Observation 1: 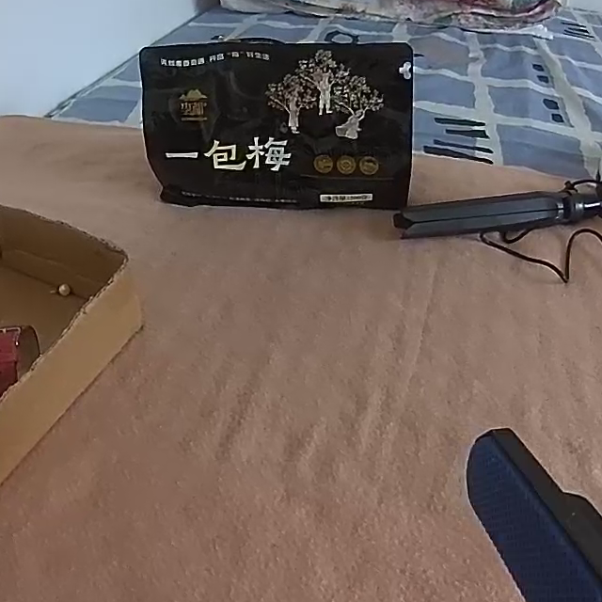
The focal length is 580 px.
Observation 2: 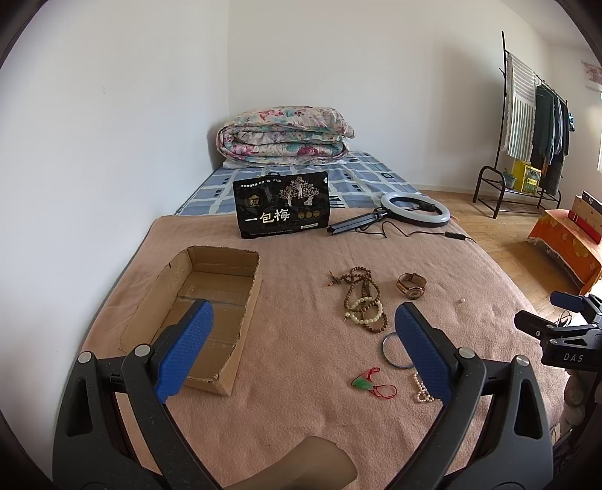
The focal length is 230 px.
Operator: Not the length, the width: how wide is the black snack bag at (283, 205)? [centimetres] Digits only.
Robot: 15.0
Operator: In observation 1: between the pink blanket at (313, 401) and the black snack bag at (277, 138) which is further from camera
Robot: black snack bag
